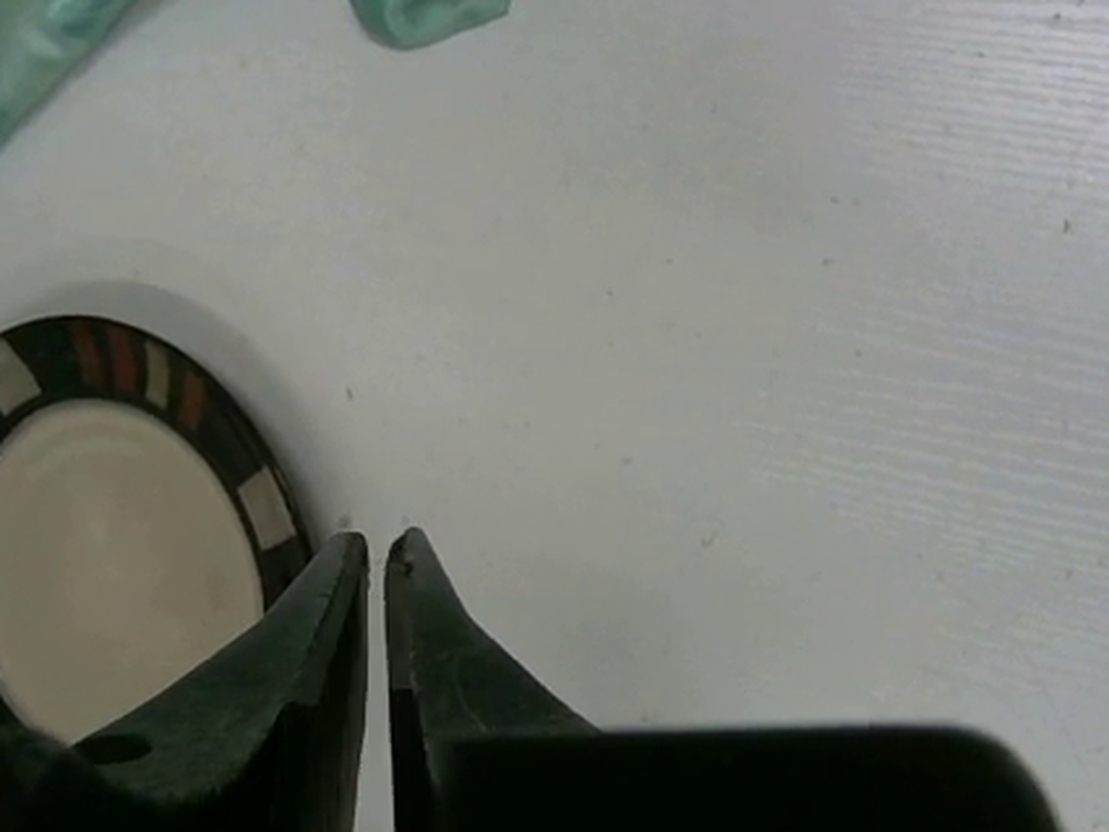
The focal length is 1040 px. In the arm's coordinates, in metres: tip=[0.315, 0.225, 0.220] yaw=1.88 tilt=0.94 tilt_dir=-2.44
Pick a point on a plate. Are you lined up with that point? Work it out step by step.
Plate: pixel (100, 525)
Going straight down, the gripper lands at: (682, 461)
Error right in the image ≈ -0.232 m
Error up in the image ≈ -0.031 m
Image right, in the arm's axes = (cos(yaw), sin(yaw)) = (cos(1.88), sin(1.88)) = (-0.304, 0.953)
Image up, in the arm's axes = (-sin(yaw), cos(yaw)) = (-0.953, -0.304)
Move = error right × image right + error up × image up = -0.232 × (-0.304, 0.953) + (-0.031) × (-0.953, -0.304) = (0.100, -0.212) m
New position = tip + move = (0.315, 0.225) + (0.100, -0.212) = (0.415, 0.013) m
Distance to move = √(0.100² + (-0.212)²) = 0.234 m
Lined up (within 0.02 m)? 0.234 ≥ 0.02, so no
